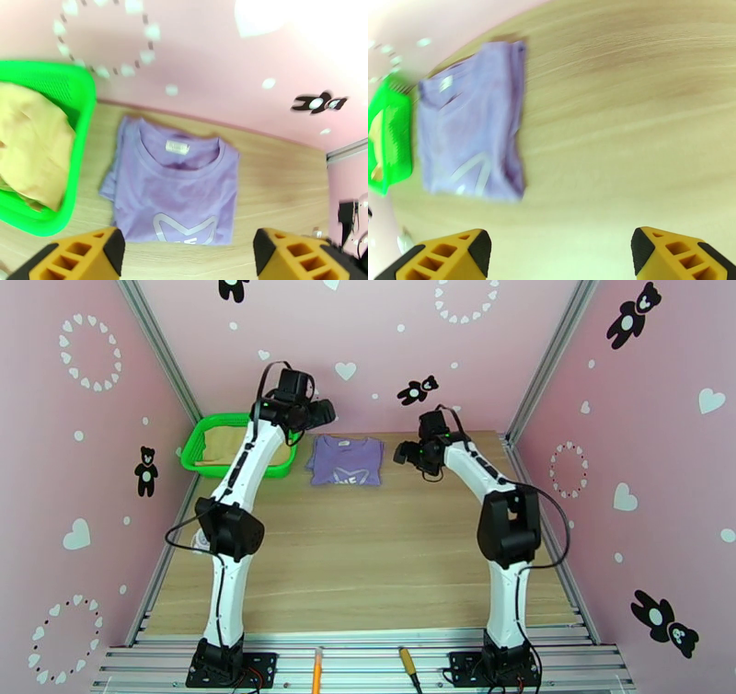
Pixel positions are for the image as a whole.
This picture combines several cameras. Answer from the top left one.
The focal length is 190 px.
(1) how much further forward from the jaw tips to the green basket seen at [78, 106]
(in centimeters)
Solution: ~24.8 centimeters.
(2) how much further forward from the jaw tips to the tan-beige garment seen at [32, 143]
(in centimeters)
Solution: ~15.0 centimeters.
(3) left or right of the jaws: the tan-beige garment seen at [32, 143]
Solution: Left.
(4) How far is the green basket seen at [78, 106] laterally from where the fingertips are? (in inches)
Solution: Left by 7.9 inches.
